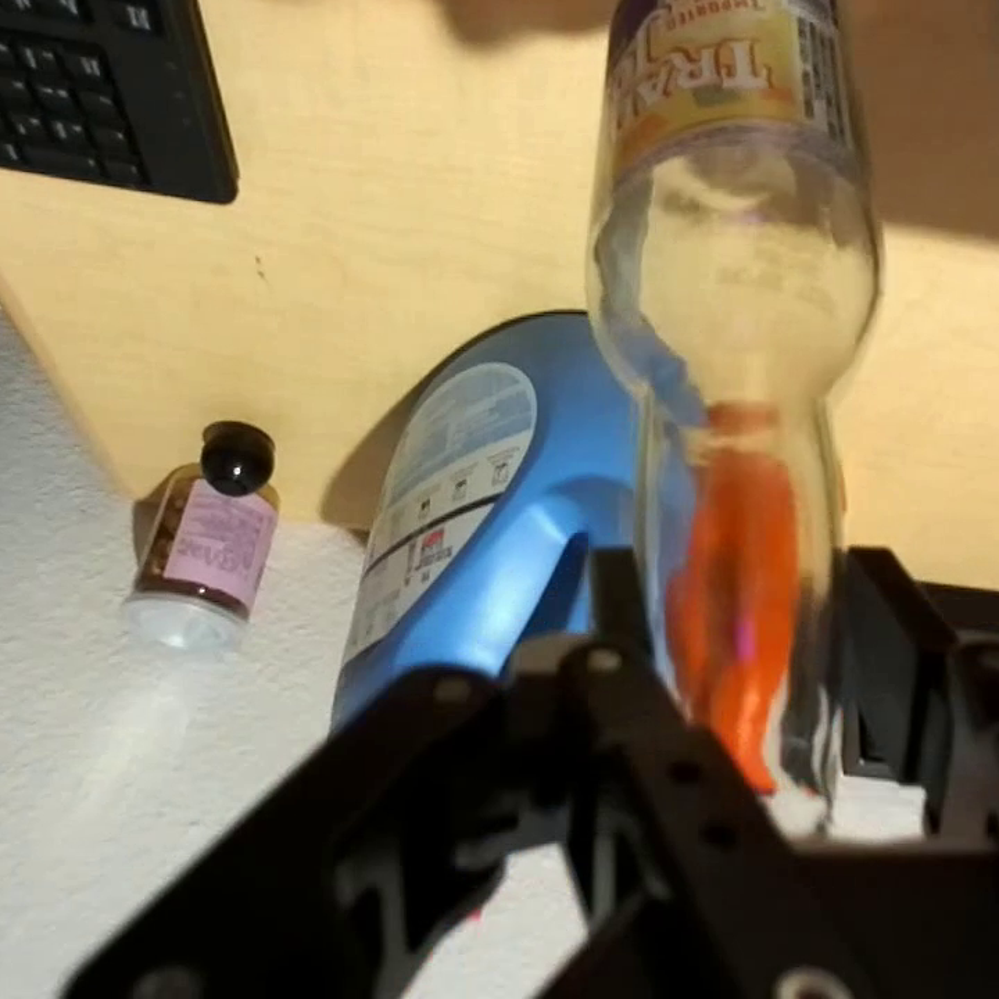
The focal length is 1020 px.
Input: What's the minimum gripper opening that fits around the bottle located at column 201, row 566, in cm? Roughly is fine.
Output: 8 cm
Input: The bottle located at column 201, row 566 length, in cm? Roughly is fine.
Output: 17 cm
Input: What's the depth of the bottle located at column 201, row 566 in this frame, in cm? Roughly is fine.
Output: 70 cm
